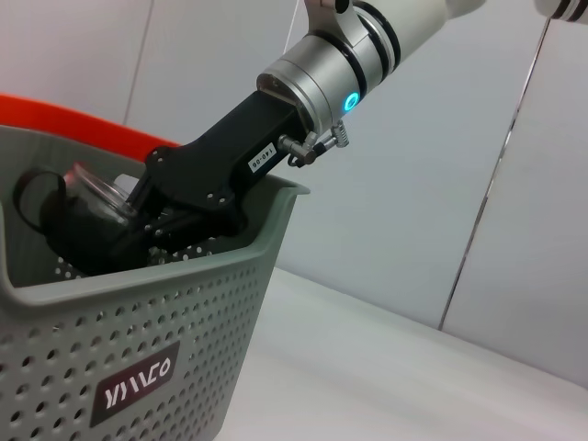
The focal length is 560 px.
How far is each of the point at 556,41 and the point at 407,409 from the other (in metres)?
0.564

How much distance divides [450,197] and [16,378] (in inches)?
29.70

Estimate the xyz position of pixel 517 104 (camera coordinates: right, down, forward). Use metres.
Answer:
(0.331, -0.173, 0.813)

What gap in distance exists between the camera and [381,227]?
89.5cm

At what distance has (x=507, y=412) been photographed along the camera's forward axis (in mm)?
610

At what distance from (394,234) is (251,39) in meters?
0.377

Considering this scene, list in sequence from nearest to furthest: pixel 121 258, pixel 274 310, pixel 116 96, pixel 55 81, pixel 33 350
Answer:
1. pixel 33 350
2. pixel 121 258
3. pixel 55 81
4. pixel 116 96
5. pixel 274 310

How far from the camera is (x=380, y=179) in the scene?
2.931 feet

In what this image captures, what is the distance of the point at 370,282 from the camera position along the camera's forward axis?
2.970 ft

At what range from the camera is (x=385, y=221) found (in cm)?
89.2

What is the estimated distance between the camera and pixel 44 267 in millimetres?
478

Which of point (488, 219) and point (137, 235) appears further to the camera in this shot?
point (488, 219)

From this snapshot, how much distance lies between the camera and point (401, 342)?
2.447 ft

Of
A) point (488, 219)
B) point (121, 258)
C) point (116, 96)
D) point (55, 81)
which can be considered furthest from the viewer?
point (488, 219)

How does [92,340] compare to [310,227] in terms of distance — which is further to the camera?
[310,227]

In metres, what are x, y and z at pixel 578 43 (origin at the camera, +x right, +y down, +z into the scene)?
(0.402, -0.250, 0.781)

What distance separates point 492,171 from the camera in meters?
0.829

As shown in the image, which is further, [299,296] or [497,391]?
[299,296]

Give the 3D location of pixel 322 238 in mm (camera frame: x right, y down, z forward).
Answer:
(59, 24, 934)

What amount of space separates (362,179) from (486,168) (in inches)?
7.38

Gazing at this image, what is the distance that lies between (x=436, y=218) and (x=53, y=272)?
22.66 inches

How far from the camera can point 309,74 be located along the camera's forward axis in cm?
39.2

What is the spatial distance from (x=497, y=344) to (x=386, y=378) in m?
0.308
